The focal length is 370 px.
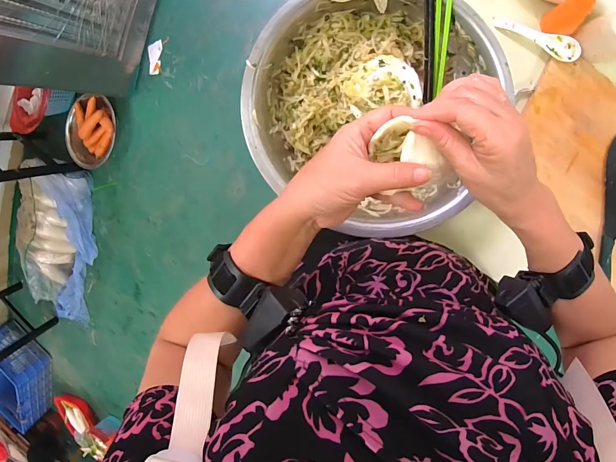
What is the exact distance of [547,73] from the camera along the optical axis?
0.413 m

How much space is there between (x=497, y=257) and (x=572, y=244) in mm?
250

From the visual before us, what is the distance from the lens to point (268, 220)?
28.4 cm

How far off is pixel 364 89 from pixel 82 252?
1.500 metres

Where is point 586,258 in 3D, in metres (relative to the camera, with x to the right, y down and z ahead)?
(0.235, 0.030, 0.248)

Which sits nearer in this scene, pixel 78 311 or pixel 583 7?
pixel 583 7

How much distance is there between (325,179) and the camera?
0.262 metres

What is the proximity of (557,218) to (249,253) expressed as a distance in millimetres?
252

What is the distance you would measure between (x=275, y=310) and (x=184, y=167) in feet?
3.795

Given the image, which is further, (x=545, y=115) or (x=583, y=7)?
(x=545, y=115)

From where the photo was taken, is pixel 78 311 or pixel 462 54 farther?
pixel 78 311

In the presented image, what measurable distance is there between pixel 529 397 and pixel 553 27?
0.505 metres

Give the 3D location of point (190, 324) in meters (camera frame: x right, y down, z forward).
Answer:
(-0.109, 0.087, 0.321)

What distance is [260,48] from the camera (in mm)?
401

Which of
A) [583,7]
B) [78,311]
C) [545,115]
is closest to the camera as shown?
[583,7]

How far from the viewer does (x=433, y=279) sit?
0.339 m

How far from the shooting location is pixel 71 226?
133.5 centimetres

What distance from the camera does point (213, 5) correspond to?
1162mm

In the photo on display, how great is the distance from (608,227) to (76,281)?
1.903 metres

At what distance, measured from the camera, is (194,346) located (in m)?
0.259

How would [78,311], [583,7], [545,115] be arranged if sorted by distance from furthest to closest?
1. [78,311]
2. [545,115]
3. [583,7]

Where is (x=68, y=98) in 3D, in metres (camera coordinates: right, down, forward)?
(-1.066, -0.540, 1.279)

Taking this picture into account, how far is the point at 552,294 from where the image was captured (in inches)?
10.65
